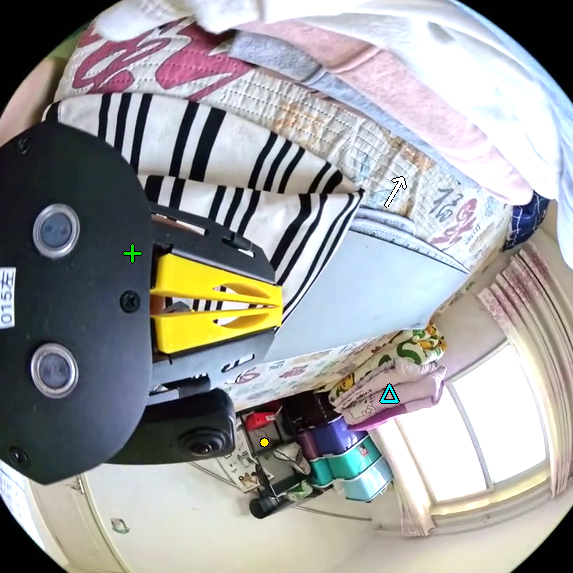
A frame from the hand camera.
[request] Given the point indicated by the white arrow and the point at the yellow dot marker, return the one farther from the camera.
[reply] The point at the yellow dot marker
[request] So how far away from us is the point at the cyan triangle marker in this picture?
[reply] 134.1cm
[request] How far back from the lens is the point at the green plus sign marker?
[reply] 4.7cm
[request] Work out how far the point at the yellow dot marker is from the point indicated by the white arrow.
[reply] 331.5cm
